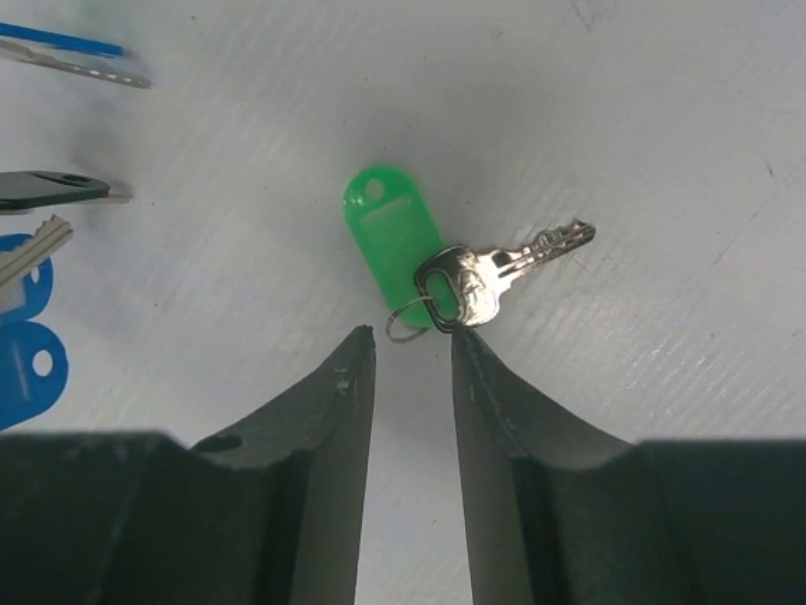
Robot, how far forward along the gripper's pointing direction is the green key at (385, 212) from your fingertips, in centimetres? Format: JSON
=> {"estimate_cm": 2.8}
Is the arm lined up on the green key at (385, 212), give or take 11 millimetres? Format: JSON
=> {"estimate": false}
